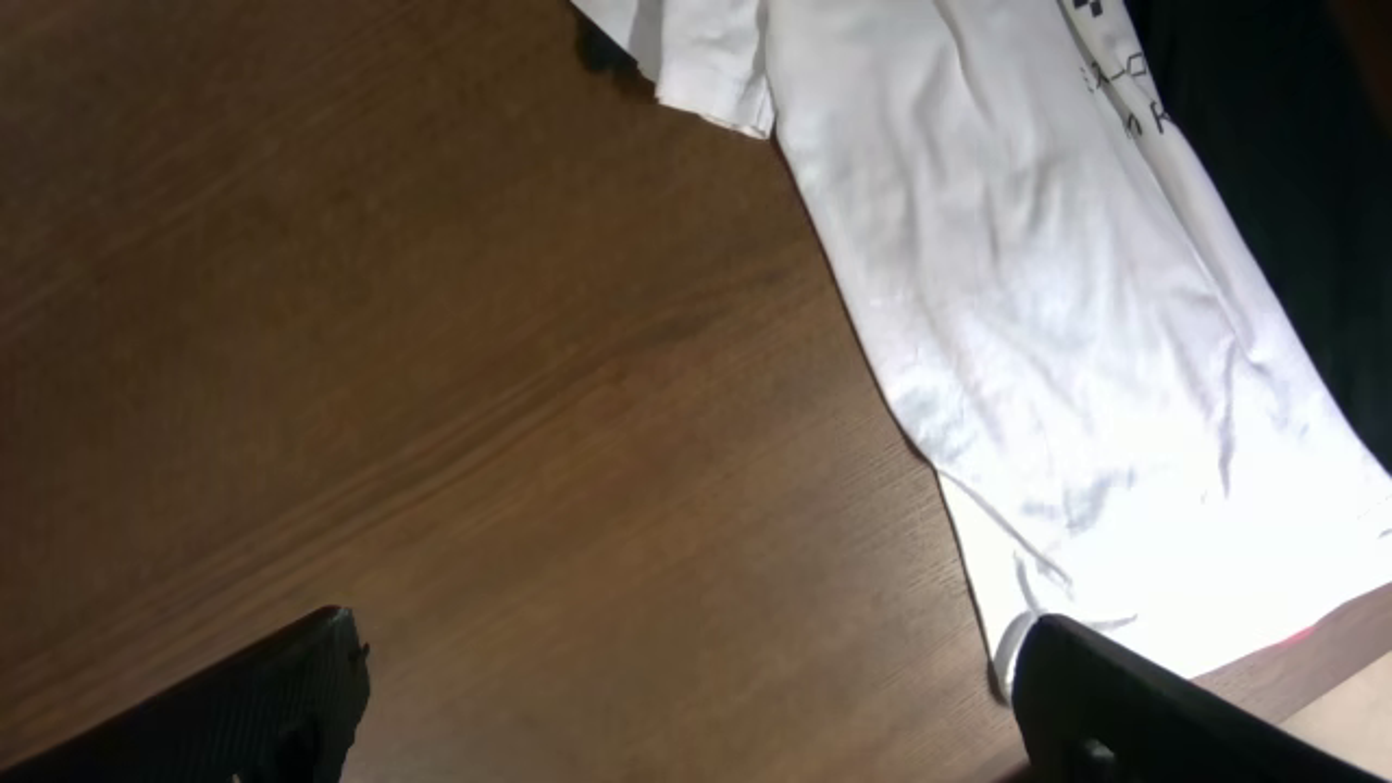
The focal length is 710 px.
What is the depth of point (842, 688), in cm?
38.5
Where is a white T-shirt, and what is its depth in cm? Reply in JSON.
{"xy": [1166, 488], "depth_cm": 38.1}
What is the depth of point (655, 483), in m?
0.366
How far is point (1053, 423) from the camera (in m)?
0.372
